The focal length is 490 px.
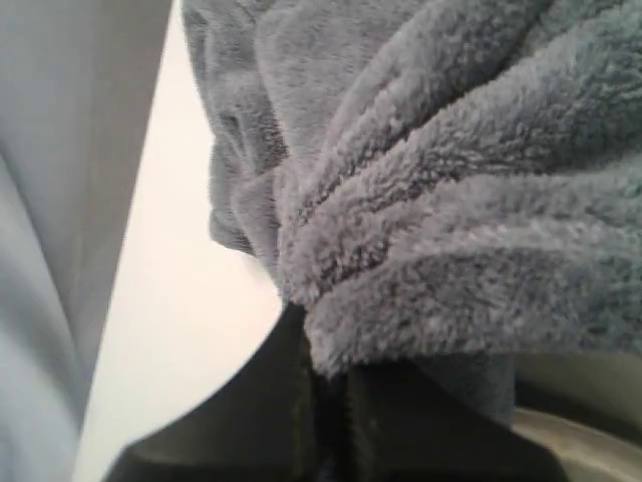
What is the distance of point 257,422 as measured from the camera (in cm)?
6.3

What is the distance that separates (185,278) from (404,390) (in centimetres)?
37.1

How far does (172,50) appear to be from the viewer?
40.4cm

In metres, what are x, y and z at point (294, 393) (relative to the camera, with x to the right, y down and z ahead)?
(-0.004, 0.026, 0.073)

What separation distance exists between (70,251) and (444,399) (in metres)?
0.92

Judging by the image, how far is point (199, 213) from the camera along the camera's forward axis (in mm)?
398

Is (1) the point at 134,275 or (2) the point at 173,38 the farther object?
(1) the point at 134,275

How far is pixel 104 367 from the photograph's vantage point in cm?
55.8

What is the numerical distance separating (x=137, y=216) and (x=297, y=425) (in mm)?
444

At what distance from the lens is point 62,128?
767mm

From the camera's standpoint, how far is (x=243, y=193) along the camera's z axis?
0.26m

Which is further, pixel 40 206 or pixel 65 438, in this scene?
pixel 65 438

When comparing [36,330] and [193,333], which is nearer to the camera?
[193,333]

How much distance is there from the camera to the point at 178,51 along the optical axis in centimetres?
39.8

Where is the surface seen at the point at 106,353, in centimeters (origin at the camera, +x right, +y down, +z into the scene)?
(-23.5, 14.9, 55.0)

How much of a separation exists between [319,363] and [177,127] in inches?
14.09

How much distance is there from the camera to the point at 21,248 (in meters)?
0.81
